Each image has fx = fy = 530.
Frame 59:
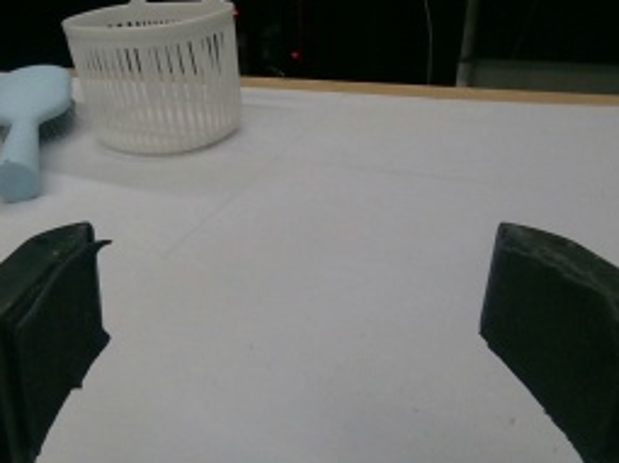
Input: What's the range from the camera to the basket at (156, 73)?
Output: roughly 13.9 inches
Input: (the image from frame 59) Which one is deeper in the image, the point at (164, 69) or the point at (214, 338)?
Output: the point at (164, 69)
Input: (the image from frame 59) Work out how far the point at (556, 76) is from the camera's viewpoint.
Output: roughly 64.0 inches
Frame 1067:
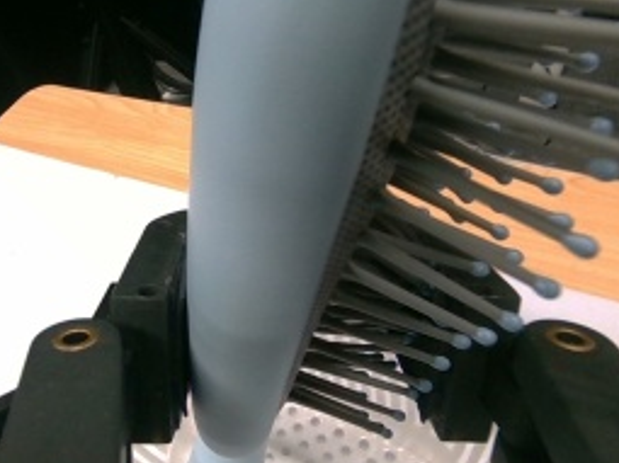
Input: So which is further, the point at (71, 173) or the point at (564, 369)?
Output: the point at (71, 173)
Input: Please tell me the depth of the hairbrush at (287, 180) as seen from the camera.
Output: roughly 2.1 inches
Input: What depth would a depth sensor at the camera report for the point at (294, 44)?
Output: roughly 1.8 inches
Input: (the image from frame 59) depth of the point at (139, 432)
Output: roughly 7.1 inches
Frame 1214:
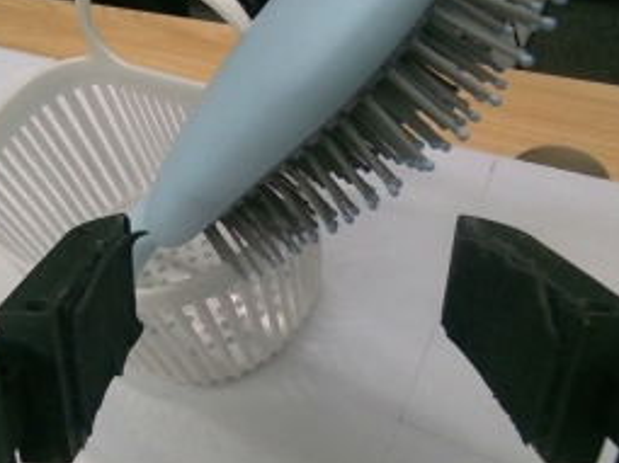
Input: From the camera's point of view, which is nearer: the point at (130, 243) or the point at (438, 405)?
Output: the point at (130, 243)
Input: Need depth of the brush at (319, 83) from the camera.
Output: roughly 3.5 inches
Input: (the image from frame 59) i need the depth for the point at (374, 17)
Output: roughly 68.9 inches
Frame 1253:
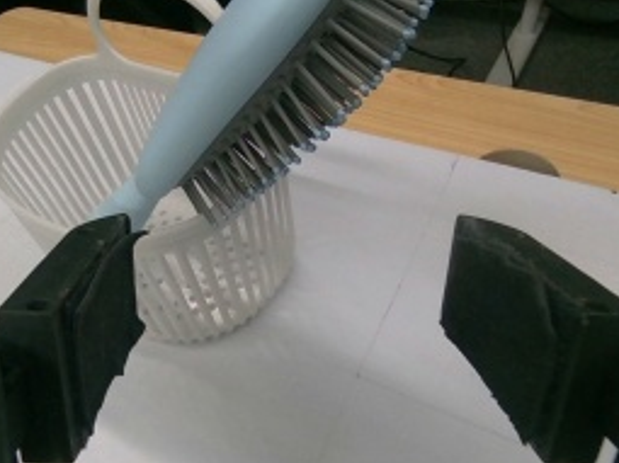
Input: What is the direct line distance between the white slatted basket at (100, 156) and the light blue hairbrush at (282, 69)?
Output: roughly 7.2 inches
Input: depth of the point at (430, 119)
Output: roughly 14.6 inches
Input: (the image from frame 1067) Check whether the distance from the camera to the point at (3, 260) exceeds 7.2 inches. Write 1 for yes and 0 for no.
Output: 1
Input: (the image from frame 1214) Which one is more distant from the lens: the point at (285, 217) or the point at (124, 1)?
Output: the point at (124, 1)
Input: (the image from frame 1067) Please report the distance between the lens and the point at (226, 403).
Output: roughly 3.3 inches
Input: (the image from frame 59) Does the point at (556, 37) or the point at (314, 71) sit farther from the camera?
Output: the point at (314, 71)
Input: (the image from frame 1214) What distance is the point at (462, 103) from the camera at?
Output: roughly 4.0 inches
